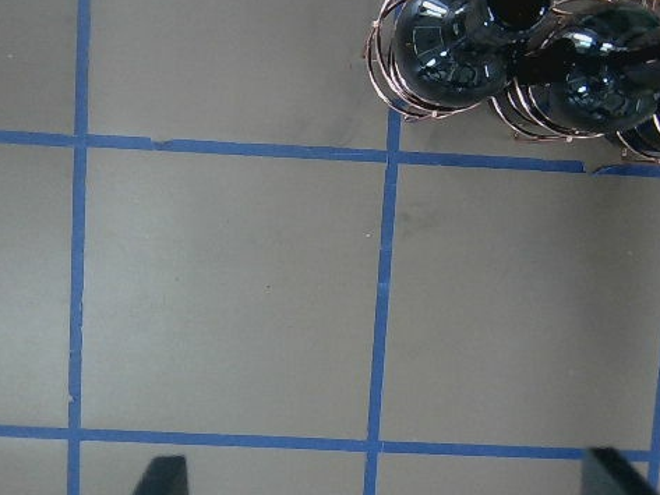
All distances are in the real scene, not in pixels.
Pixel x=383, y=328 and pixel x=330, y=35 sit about 236 millimeters from each other.
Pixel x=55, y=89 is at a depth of 496 millimeters.
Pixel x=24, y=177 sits 505 millimeters from the camera.
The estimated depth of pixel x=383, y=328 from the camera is 525 millimeters.
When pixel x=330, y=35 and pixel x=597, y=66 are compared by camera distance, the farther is pixel x=330, y=35.
